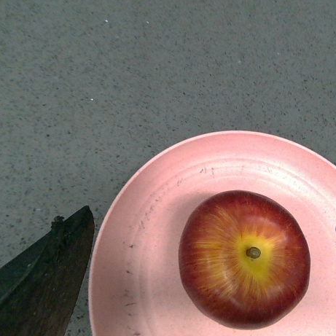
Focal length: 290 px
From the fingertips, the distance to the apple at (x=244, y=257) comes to 6 cm.
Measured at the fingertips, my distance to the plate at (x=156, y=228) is 13 cm.
